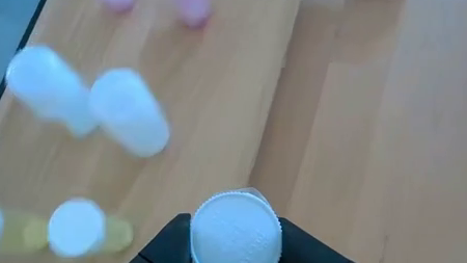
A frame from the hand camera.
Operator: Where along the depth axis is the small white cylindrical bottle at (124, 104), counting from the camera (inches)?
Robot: Close to 6.9 in.
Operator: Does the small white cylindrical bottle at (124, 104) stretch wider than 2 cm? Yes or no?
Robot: Yes
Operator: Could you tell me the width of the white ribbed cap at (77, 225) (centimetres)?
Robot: It measures about 2.8 cm.
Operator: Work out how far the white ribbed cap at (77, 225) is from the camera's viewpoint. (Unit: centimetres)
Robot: It's 16.4 cm away.
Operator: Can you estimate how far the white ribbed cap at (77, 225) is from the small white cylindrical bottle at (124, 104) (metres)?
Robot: My estimate is 0.066 m.
